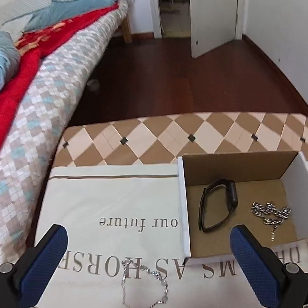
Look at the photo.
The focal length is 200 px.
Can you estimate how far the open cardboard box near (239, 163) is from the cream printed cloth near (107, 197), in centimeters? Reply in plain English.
The real-world distance between the cream printed cloth near (107, 197) and the open cardboard box near (239, 163) is approximately 20.1 cm.
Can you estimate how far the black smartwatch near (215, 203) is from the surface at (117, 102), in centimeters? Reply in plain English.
The real-world distance between the surface at (117, 102) and the black smartwatch near (215, 203) is approximately 105.0 cm.
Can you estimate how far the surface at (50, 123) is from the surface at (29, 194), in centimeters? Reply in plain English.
The real-world distance between the surface at (29, 194) and the surface at (50, 123) is approximately 18.6 cm.
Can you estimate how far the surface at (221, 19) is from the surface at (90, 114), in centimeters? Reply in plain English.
The real-world distance between the surface at (90, 114) and the surface at (221, 19) is approximately 143.2 cm.
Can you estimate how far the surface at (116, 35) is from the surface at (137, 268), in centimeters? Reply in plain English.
The real-world distance between the surface at (137, 268) and the surface at (116, 35) is approximately 214.6 cm.
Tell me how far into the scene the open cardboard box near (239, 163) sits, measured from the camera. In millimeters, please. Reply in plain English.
Measured from the camera, the open cardboard box near (239, 163) is 251 mm away.
